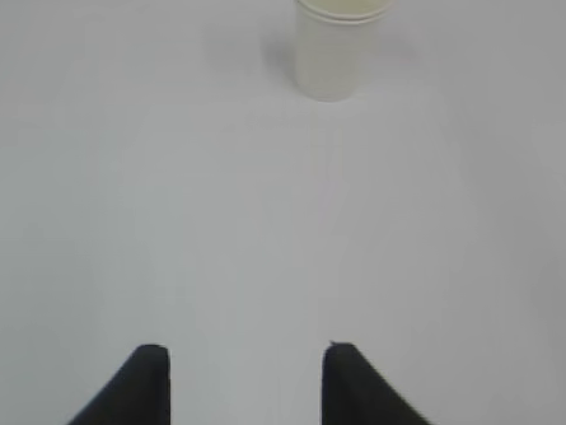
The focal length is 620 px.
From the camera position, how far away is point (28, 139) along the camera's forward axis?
0.461 metres

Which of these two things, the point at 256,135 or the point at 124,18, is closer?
the point at 256,135

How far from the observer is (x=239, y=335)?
375 mm

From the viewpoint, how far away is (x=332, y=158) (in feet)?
1.573

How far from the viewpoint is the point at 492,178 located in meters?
0.482

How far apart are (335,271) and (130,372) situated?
316mm

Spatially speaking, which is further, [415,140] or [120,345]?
[415,140]

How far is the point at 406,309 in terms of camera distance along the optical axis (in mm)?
399

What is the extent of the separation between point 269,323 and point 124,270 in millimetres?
99

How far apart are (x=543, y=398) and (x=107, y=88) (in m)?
0.384

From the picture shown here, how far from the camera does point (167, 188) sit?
1.454 feet

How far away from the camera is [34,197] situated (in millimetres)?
426

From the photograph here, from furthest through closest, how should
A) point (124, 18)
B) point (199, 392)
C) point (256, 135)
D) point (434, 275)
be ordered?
1. point (124, 18)
2. point (256, 135)
3. point (434, 275)
4. point (199, 392)

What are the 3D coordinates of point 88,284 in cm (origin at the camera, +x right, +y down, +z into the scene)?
(-12.3, 4.5, 38.6)

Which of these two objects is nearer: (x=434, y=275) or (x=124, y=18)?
(x=434, y=275)

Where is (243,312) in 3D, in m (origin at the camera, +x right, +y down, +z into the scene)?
(-0.024, 0.062, 0.385)

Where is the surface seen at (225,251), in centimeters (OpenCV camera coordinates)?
(-3.8, 2.6, 41.4)

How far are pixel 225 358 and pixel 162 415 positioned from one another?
263mm

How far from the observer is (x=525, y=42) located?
60.1cm

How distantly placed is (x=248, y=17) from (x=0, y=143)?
0.848 ft

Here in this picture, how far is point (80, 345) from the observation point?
1.176 feet

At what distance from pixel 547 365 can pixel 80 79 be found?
401mm

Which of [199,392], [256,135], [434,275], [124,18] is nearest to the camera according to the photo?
[199,392]
